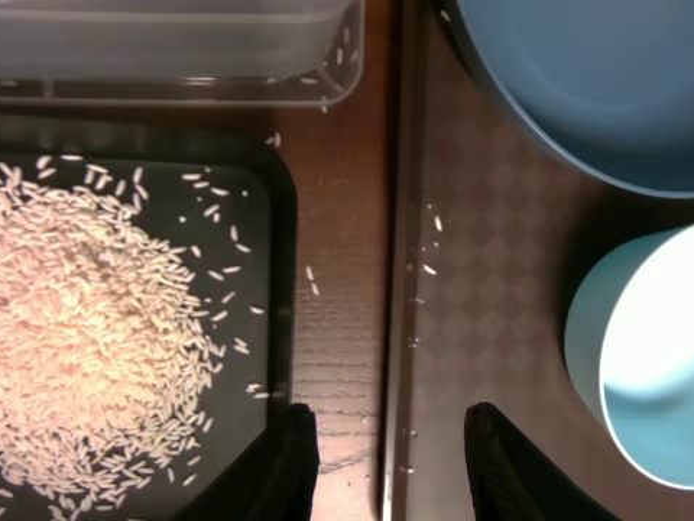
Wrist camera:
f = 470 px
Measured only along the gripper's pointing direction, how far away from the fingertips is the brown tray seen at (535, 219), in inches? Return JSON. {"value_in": 5.6}
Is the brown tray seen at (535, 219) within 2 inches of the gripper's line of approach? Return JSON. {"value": false}
